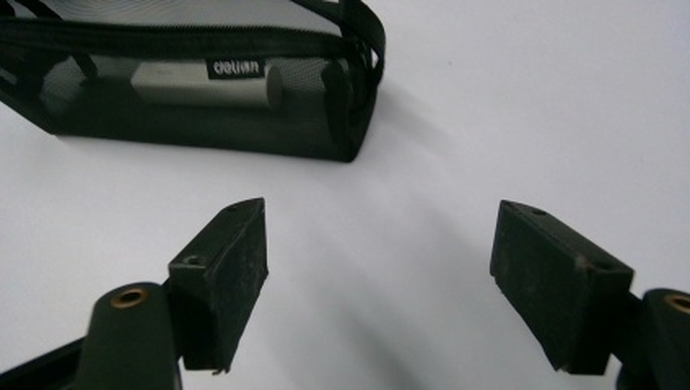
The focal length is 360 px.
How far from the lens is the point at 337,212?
18.5cm

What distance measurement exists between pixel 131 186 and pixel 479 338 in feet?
0.651

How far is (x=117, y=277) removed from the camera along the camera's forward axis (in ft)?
0.573

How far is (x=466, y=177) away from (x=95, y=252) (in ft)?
0.654

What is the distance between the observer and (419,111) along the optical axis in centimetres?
21.7

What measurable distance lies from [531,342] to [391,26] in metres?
0.221

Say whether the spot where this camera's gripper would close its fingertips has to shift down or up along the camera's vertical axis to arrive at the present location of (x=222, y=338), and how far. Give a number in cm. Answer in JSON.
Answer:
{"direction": "down", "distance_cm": 2.3}

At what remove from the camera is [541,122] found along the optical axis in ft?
0.680

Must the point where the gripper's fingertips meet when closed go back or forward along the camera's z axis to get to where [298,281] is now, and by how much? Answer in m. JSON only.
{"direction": "forward", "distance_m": 0.056}

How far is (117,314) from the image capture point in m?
0.062

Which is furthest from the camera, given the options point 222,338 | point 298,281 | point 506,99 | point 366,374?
point 506,99

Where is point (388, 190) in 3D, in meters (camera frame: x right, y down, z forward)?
(0.023, -0.002, 0.190)

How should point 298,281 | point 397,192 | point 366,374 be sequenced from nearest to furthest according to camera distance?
point 366,374
point 298,281
point 397,192

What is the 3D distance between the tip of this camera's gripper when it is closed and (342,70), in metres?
0.074

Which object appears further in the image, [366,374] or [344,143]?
[344,143]

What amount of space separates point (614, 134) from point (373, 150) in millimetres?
138

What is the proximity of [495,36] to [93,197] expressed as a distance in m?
0.277

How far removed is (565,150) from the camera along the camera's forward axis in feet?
0.646

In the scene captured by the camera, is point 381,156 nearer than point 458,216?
No

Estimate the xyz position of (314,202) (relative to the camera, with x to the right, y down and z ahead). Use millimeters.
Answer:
(-16, 4, 189)

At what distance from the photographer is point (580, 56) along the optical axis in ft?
0.765

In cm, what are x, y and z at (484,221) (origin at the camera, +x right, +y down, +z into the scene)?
(7.0, 1.4, 17.8)

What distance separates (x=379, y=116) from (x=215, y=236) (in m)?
0.157

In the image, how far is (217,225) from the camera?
0.086 m

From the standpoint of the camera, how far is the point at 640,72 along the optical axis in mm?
222

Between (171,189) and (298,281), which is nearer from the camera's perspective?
(298,281)

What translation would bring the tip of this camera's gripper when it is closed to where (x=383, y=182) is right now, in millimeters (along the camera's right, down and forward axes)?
(12, -13, 80)
